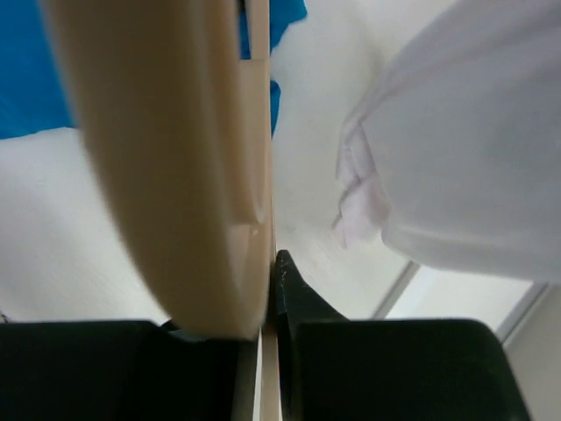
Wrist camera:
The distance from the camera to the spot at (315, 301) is 9 cm.
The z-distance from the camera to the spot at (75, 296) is 32 cm.
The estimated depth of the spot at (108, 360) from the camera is 3 cm.
